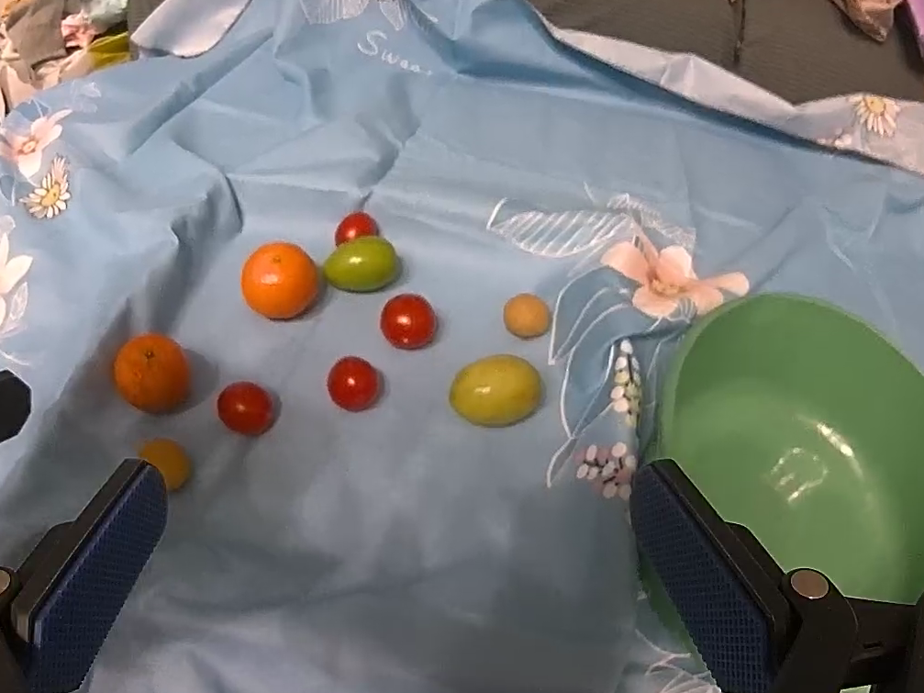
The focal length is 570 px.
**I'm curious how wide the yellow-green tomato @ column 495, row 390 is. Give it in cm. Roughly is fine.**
5 cm

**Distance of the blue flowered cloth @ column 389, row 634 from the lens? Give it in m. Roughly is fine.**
0.19 m

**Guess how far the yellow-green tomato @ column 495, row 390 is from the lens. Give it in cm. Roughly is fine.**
27 cm

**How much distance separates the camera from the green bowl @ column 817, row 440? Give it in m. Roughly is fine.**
0.26 m

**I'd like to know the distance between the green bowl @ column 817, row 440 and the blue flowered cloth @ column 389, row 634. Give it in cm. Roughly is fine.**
26 cm

